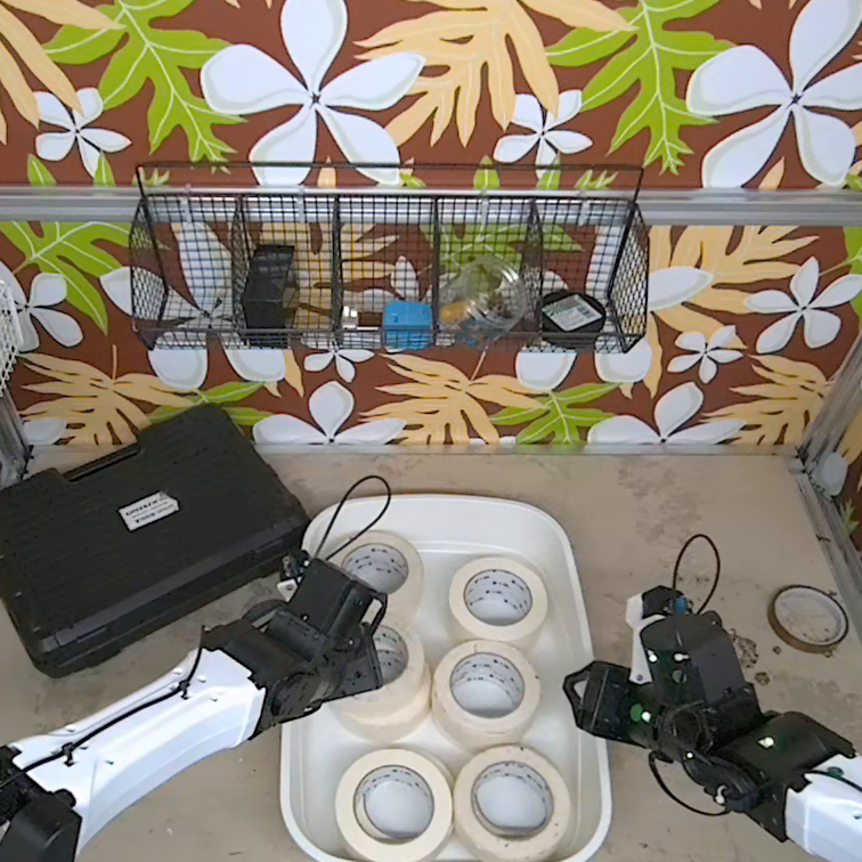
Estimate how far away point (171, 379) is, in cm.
119.0
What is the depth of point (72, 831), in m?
0.439
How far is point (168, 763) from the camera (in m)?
0.543
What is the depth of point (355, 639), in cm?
80.0
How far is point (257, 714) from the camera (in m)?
0.604
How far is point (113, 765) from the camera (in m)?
0.494
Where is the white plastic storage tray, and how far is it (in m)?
(478, 753), 0.868 m
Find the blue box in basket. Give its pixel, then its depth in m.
(408, 323), 0.969 m
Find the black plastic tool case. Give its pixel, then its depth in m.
(116, 544), 1.051 m
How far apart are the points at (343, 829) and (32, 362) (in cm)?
77.3
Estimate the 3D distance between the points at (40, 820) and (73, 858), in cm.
2.7
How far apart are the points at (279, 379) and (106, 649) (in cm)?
45.2
